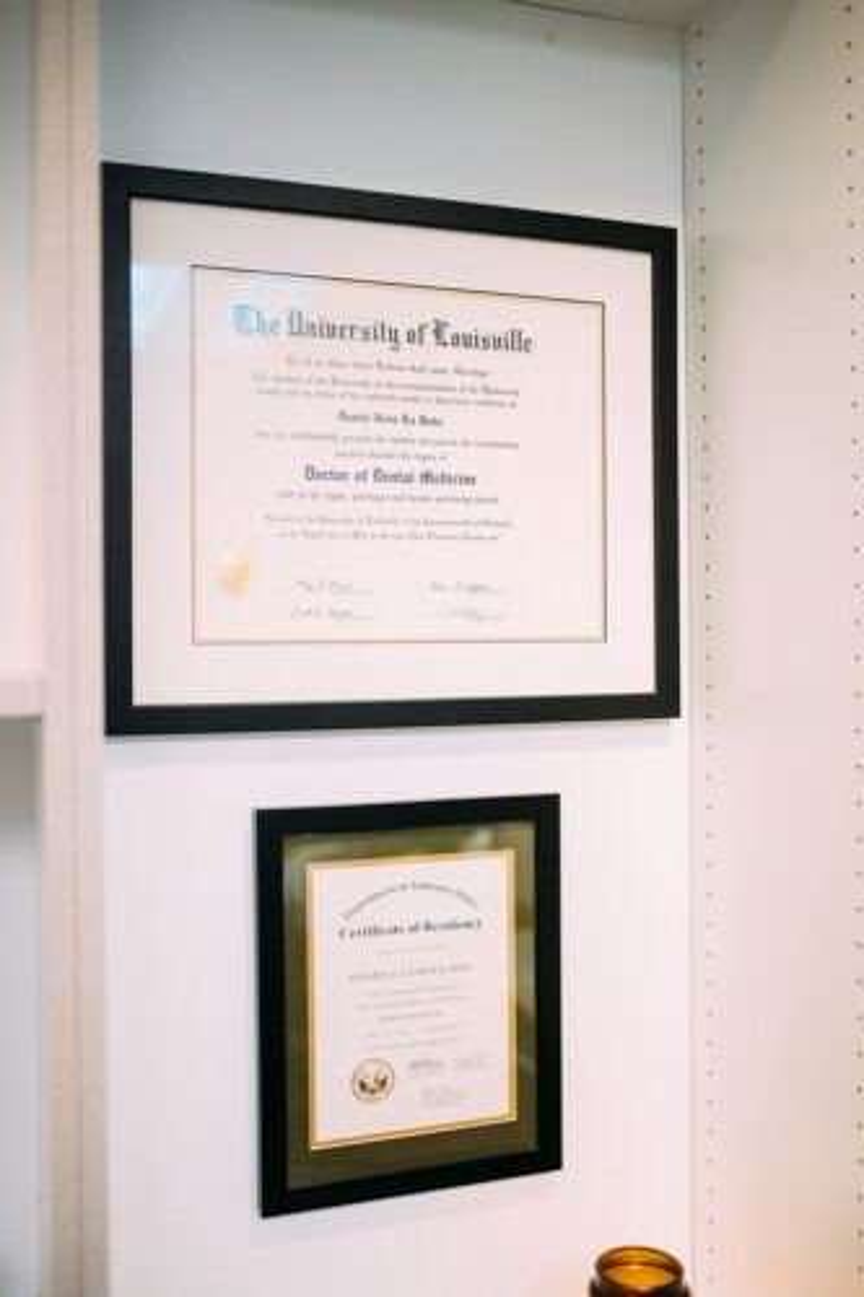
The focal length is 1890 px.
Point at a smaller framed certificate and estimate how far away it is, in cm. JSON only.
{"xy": [408, 999], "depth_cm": 180.4}
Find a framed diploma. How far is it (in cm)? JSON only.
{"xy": [385, 457], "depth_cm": 178.5}
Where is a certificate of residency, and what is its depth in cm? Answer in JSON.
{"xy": [411, 997], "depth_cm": 180.5}
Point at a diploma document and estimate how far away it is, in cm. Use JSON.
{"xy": [395, 460], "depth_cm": 178.8}
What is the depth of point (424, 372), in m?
1.801
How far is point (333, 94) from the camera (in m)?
1.774
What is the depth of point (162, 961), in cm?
171.9
